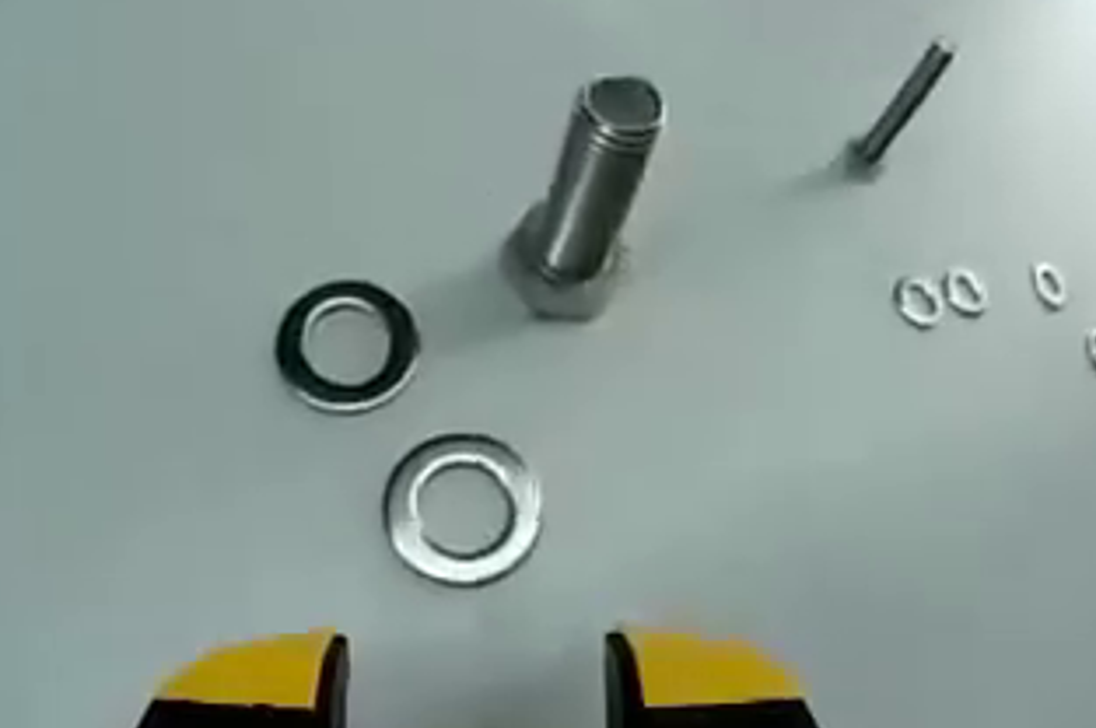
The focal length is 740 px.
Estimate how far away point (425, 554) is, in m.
0.162
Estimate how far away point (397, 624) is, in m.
0.155
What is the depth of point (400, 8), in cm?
25.1
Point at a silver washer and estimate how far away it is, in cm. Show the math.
Pixel: (463, 453)
Edge pixels: (407, 456), (516, 565)
Apparent size = sqrt((516 - 407)^2 + (565 - 456)^2) = 154 px
True size ≈ 3.6 cm
Distance = focal length * true size / apparent size = 740 * 3.6 / 154 = 17.3 cm
